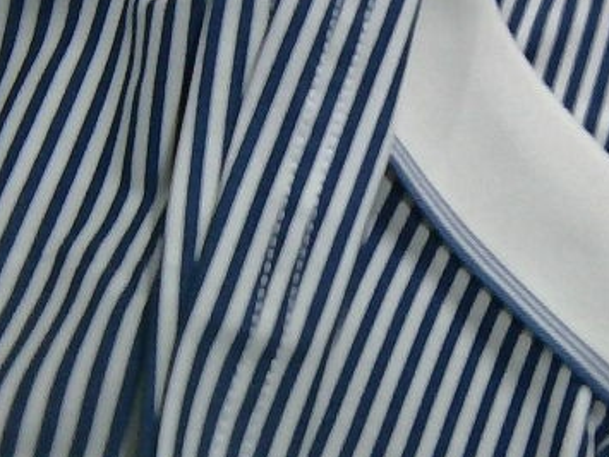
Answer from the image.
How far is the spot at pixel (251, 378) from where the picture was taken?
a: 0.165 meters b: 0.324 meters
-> a
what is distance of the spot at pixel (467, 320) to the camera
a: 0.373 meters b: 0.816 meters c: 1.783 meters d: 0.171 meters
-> d
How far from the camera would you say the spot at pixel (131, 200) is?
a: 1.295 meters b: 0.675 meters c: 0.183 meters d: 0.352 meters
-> c
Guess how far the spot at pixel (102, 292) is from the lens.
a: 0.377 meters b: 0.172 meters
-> b
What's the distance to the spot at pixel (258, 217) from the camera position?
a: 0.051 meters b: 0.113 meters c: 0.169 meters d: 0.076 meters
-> c
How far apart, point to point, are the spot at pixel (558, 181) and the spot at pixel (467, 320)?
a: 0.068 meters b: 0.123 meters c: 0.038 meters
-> c
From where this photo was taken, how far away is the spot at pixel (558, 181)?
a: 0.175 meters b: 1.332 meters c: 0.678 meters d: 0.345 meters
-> a
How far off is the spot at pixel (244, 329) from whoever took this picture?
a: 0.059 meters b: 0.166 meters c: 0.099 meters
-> b
